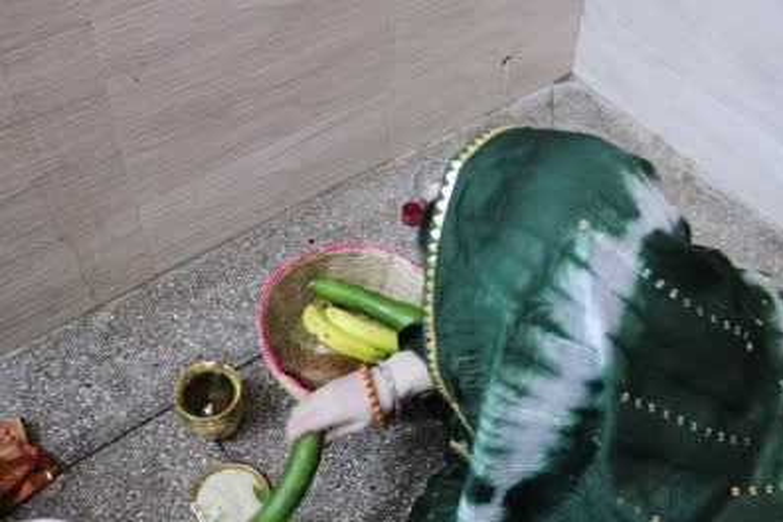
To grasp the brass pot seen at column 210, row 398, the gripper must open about 11cm.
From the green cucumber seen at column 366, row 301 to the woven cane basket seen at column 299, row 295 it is 14cm.
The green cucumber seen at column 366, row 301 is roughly 4cm across.
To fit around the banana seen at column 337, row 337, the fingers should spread 3cm.
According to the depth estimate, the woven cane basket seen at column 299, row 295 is 216cm from the camera.
